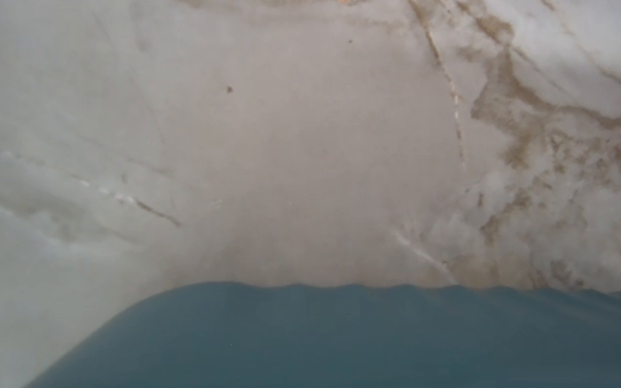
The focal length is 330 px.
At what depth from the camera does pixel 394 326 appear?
74mm

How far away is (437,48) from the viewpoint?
0.092 metres

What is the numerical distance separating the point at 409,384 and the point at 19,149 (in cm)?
10.0

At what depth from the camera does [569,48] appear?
3.75 inches

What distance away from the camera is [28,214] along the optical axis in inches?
3.56

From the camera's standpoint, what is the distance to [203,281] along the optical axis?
0.096 metres

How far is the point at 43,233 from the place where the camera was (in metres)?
0.091

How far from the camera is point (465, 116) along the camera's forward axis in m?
0.096

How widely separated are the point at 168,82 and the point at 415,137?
0.069m

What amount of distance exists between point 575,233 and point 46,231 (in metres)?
0.155

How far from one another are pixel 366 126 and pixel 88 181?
73 millimetres

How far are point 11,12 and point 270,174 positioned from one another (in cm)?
7.0

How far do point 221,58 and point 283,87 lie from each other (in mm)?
17

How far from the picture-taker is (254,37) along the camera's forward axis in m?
0.088

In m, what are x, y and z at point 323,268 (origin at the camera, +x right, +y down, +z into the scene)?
(0.004, 0.020, 0.098)

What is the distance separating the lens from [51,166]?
0.293ft

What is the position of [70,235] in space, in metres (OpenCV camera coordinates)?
(-0.060, 0.009, 0.092)

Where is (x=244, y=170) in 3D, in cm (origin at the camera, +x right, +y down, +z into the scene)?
(-1.7, -0.6, 9.3)
